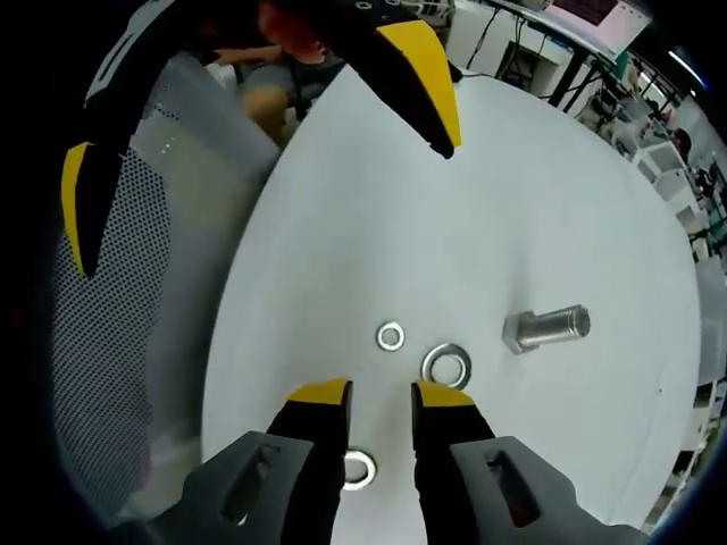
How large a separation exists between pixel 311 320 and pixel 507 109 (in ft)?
1.174

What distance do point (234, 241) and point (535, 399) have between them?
0.279 meters

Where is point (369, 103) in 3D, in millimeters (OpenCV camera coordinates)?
(-3, -196, 221)

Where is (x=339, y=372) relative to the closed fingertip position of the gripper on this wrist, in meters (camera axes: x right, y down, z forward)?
(-0.025, 0.000, 0.021)

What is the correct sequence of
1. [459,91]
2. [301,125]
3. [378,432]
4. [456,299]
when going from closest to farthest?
[378,432]
[456,299]
[301,125]
[459,91]

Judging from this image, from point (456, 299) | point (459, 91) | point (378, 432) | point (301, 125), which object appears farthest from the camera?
point (459, 91)

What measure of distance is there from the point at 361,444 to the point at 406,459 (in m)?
0.033

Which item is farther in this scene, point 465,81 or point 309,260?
point 465,81

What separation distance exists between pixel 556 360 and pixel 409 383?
127mm

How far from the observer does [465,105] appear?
230 mm

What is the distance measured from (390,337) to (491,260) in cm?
9.7

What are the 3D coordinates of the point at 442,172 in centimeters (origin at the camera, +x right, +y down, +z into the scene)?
(6.2, -9.3, 19.3)

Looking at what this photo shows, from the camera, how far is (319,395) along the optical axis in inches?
3.42

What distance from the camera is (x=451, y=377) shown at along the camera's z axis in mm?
146

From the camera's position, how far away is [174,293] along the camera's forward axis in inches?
5.37

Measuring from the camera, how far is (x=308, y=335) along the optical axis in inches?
6.01

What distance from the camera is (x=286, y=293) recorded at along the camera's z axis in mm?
160

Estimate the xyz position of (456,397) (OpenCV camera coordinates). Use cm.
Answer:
(3.3, 4.7, 8.3)

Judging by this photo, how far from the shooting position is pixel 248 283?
16.2cm

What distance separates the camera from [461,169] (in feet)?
0.639

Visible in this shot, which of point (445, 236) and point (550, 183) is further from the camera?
point (550, 183)

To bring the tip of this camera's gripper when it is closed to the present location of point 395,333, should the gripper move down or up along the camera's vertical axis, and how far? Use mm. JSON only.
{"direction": "up", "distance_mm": 25}

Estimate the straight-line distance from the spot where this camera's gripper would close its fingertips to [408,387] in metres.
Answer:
0.029

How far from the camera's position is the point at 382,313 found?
0.517 feet

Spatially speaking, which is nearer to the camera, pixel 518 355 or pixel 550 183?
pixel 518 355

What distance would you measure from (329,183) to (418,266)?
99 millimetres

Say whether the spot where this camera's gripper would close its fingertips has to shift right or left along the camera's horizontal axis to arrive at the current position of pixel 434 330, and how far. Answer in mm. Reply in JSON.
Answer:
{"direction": "right", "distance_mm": 38}
